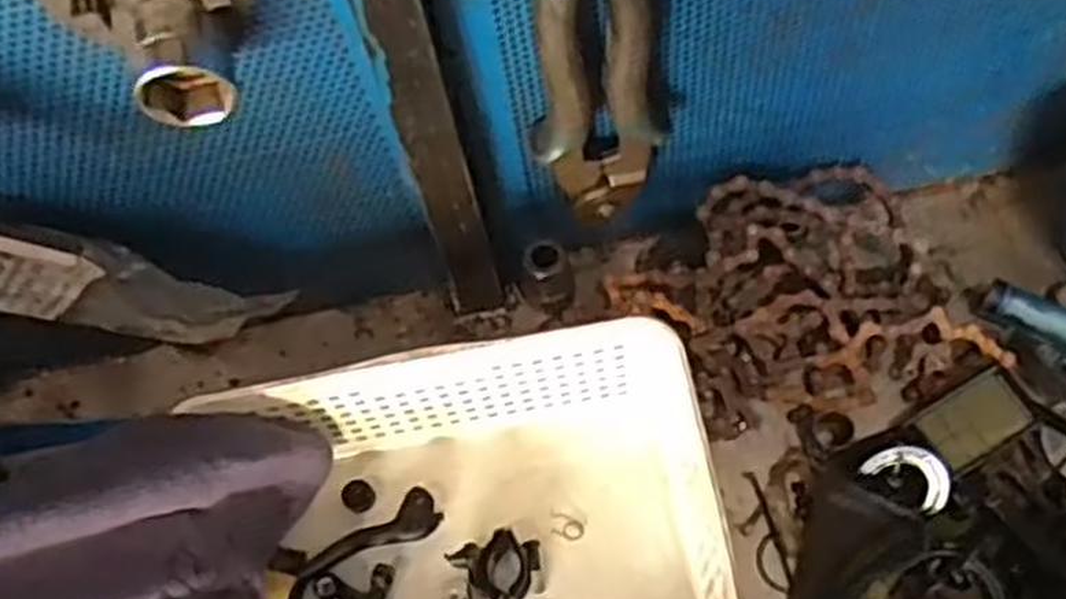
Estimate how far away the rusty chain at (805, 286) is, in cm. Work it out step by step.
Endpoints: (739, 174), (909, 401)
True size ≈ 15.1 cm
Apparent size = √((909 − 739)² + (401 − 174)²) = 284 px
Focal length ≈ 1050 px
Depth = focal length × true size ÷ apparent size = 1050 × 15.1 ÷ 284 = 55.8 cm
